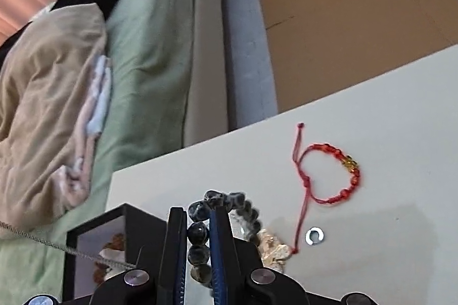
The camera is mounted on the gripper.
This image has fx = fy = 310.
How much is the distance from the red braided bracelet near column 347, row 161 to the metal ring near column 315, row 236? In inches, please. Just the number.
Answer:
2.5
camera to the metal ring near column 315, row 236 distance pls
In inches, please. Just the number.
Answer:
8.4
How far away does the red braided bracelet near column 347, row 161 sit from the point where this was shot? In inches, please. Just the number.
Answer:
8.7
